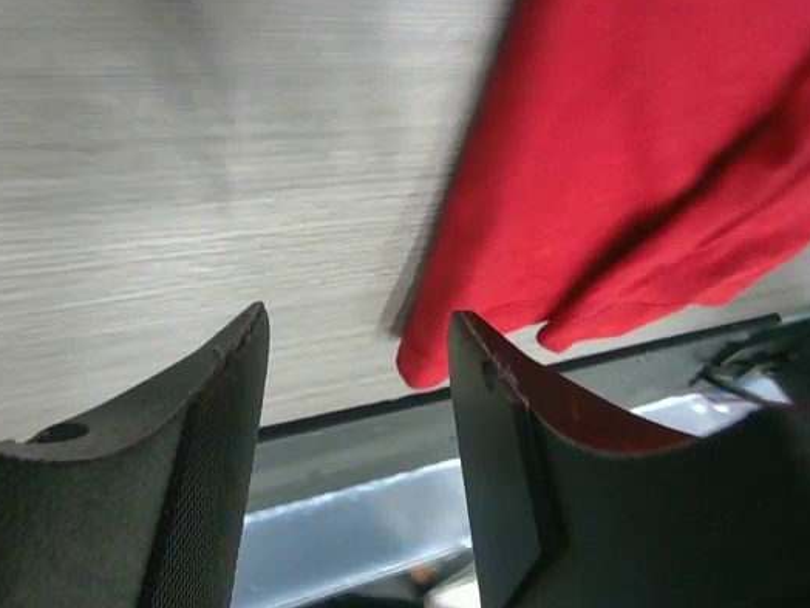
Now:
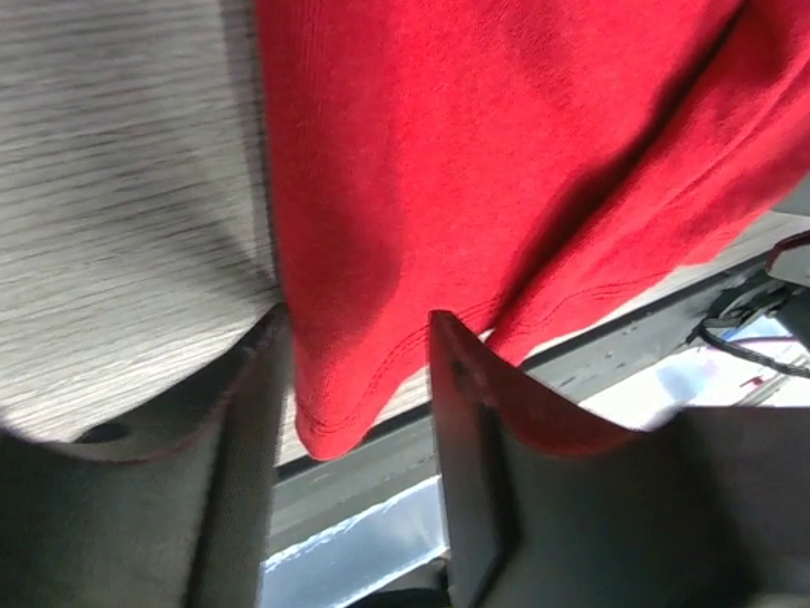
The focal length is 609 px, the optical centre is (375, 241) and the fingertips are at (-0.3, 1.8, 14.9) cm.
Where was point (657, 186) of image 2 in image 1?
[692, 229]
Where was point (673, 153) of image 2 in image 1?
[708, 206]
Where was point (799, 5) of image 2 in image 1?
out of view
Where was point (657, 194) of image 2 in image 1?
[691, 235]
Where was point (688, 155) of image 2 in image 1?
[719, 210]
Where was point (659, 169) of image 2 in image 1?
[696, 216]
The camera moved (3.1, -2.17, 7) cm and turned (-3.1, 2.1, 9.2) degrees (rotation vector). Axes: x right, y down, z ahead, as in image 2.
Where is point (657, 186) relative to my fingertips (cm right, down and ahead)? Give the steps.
In image 1: (692, 229)
Lens distortion: small
With the camera's turn undone = (692, 229) rotated by (3.1, -2.1, -9.2) degrees = (657, 148)
Shift in y = 148 - 186 = -38 px
Pixels from centre = 148 - 241 = -93 px
Depth = (focal length * move down - pixels from centre * move ahead) / shift = (609 * (-2.17) - (-93) * 7) / (-38) = (-1321.53 - (-651)) / (-38) = -670.53 / (-38) = 17.6 cm
Right of the camera = (x - centre x) * depth / focal length = (657 - 375) * 17.6 / 609 = 8.1 cm
Down from the camera = (y - centre y) * depth / focal length = (186 - 241) * 17.6 / 609 = -1.6 cm
From the fingertips = (right, down, depth) - fingertips = (8.1, -1.6, 17.6) - (-0.3, 1.8, 14.9) = (8.4, -3.4, 2.7) cm
Between the fingers? no
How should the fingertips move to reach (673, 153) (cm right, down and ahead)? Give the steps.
In image 1: (708, 206)
Lens distortion: small
With the camera's turn undone = (708, 206) rotated by (3.1, -2.1, -9.2) degrees = (670, 123)
Shift in y = 123 - 153 = -30 px
Pixels from centre = 123 - 241 = -118 px
Depth = (focal length * move down - pixels from centre * move ahead) / shift = (609 * (-2.17) - (-118) * 7) / (-30) = (-1321.53 - (-826)) / (-30) = -495.53 / (-30) = 16.5 cm
Right of the camera = (x - centre x) * depth / focal length = (673 - 375) * 16.5 / 609 = 8.1 cm
Down from the camera = (y - centre y) * depth / focal length = (153 - 241) * 16.5 / 609 = -2.4 cm
From the fingertips = (right, down, depth) - fingertips = (8.1, -2.4, 16.5) - (-0.3, 1.8, 14.9) = (8.4, -4.2, 1.6) cm
Between the fingers? no
